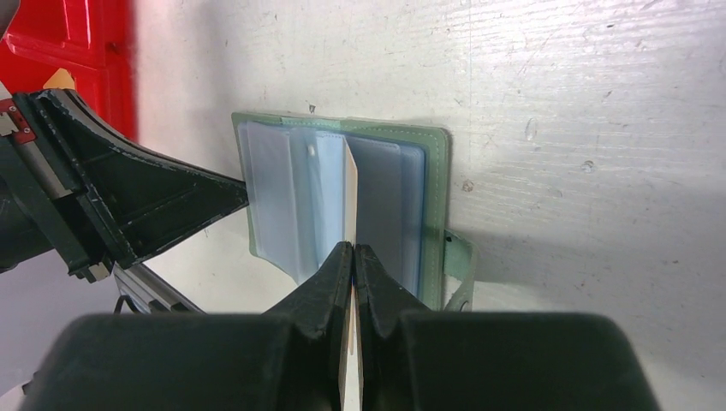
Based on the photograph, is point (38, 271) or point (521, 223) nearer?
point (521, 223)

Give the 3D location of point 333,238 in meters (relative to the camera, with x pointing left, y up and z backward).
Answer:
(0.015, -0.019, -0.207)

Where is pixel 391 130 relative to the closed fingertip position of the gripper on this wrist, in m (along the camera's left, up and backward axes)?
(-0.016, 0.050, -0.010)

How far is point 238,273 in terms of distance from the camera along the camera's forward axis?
0.320 metres

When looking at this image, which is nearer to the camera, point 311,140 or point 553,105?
point 553,105

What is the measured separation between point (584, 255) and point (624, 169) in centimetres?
3.2

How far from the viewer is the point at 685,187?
10.3 cm

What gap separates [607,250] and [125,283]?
28.39 inches

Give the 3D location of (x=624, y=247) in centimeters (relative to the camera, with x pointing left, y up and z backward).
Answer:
(-8.4, -1.3, -11.7)

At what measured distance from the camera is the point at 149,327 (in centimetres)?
3.3

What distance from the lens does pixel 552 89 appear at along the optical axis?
4.65 inches

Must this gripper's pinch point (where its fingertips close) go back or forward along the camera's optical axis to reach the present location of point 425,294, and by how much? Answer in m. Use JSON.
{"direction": "forward", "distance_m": 0.025}

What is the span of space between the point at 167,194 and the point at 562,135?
209mm

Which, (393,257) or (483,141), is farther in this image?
(393,257)

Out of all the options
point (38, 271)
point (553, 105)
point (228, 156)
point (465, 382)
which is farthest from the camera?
point (38, 271)

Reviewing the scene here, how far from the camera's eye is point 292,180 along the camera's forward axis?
0.216 metres

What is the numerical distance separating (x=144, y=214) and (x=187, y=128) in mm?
114

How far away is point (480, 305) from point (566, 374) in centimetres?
13.7

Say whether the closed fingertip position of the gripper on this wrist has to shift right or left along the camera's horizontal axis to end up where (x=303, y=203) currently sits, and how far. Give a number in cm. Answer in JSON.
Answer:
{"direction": "left", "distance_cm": 3.0}

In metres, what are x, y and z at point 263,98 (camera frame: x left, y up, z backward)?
(0.058, 0.064, -0.223)

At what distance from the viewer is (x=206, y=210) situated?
0.239 meters

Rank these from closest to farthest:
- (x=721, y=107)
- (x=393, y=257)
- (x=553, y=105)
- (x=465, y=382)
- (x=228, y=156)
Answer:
(x=465, y=382)
(x=721, y=107)
(x=553, y=105)
(x=393, y=257)
(x=228, y=156)

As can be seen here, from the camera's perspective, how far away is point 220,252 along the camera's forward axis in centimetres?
33.1

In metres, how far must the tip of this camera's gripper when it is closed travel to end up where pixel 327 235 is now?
0.063

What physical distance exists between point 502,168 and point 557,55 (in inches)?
1.61

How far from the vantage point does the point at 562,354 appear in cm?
3.1

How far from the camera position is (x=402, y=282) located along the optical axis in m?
0.180
